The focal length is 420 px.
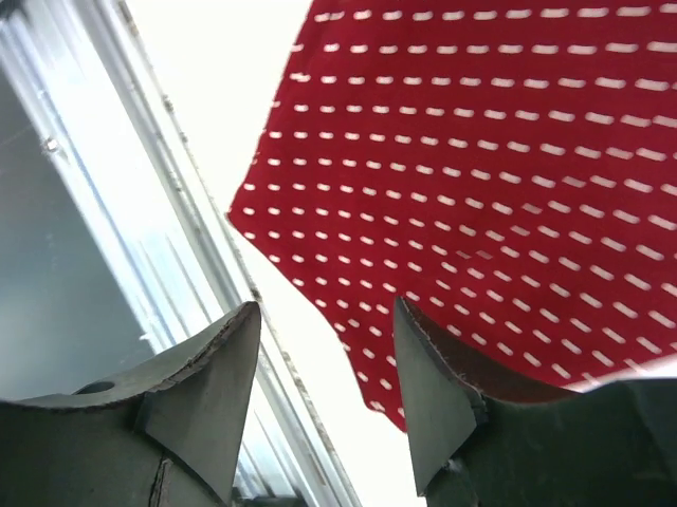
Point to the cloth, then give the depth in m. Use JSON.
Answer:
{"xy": [508, 158], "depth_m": 0.169}

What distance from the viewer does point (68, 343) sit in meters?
0.400

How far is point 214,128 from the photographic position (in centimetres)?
24.0

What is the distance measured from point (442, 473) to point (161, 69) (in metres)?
0.254

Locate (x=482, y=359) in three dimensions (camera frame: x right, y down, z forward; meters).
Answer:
(0.031, 0.022, 0.090)

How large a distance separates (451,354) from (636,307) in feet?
0.402

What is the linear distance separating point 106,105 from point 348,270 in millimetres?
200

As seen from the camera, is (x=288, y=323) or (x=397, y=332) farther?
(x=288, y=323)

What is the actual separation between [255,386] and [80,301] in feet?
0.610

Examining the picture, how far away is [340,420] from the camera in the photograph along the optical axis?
0.278 metres

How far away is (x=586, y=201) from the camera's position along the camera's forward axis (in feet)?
0.537

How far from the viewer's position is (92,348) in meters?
0.383

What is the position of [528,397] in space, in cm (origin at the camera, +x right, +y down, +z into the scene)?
(2.9, 2.2, 6.4)

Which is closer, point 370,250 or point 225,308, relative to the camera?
point 370,250

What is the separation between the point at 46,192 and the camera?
329 millimetres

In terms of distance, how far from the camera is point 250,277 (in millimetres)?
269

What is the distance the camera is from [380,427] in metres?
0.264

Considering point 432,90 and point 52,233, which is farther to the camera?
point 52,233
